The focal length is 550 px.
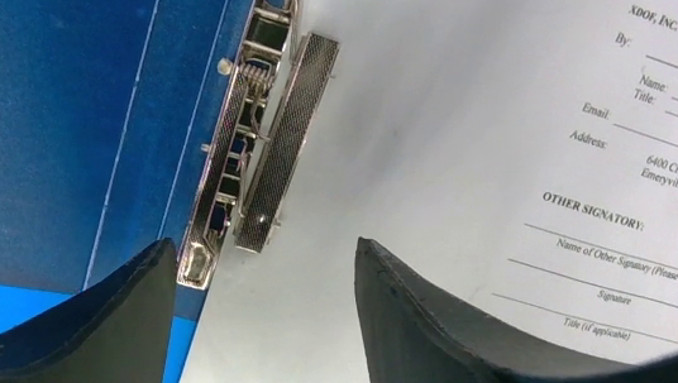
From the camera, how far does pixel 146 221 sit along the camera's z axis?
6.47 inches

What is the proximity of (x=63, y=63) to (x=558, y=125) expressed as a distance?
0.15 meters

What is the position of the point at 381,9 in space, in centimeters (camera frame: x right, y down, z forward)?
(1.2, -5.3, 16.0)

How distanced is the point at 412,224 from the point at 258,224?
5.1cm

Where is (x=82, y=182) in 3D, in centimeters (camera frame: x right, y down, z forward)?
(-7.7, -0.3, 15.7)

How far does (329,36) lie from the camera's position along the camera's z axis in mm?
159

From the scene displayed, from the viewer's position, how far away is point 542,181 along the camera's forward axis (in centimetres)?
18.7

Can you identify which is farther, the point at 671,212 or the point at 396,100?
the point at 671,212

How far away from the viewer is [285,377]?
0.625 ft

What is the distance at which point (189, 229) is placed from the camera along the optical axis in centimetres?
16.6

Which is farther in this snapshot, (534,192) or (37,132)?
(534,192)

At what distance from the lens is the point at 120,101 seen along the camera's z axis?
152 millimetres

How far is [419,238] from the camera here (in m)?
0.18

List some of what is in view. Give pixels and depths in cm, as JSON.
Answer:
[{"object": "files", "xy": [495, 73], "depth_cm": 17.3}, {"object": "metal clip", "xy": [248, 144], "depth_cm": 16.1}]

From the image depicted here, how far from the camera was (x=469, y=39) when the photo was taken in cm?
16.8

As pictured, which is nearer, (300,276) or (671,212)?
(300,276)

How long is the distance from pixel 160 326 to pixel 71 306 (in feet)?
0.11

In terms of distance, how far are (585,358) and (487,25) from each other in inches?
4.63
